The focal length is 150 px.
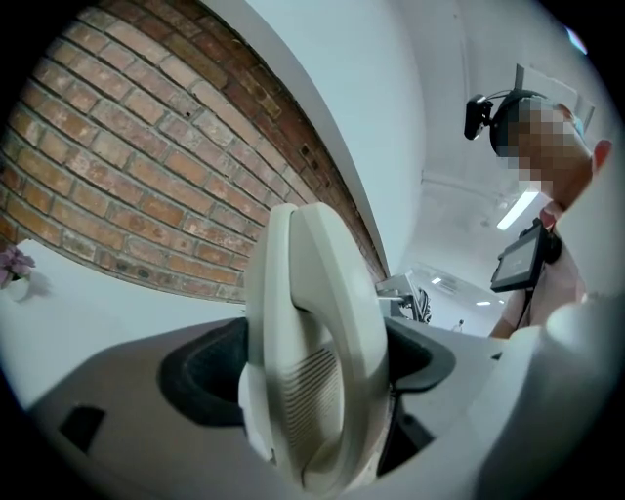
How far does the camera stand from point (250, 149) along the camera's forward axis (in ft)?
1.147

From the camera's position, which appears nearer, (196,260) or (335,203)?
(196,260)

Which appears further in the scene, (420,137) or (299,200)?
(420,137)

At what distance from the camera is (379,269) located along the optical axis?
1.927 m

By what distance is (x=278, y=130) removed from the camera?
37.8 centimetres

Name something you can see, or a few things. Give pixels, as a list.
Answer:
- telephone [313, 361]

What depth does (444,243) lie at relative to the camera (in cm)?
222.8

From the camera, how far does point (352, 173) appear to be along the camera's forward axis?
21.53 inches

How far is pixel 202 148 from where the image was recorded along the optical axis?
26.5 centimetres

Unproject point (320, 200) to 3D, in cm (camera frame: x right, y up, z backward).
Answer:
(3.4, 21.5, -63.3)

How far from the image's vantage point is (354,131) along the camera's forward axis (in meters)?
0.416

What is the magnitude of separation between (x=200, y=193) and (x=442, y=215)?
2.830 metres

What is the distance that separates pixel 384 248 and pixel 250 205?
3.778ft

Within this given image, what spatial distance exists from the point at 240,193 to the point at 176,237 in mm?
210

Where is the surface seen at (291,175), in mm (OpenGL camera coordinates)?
(-75, 259, -480)

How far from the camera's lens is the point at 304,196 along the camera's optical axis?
0.558 metres

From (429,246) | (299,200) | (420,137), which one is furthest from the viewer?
(429,246)

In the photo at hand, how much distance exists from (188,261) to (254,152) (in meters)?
0.356
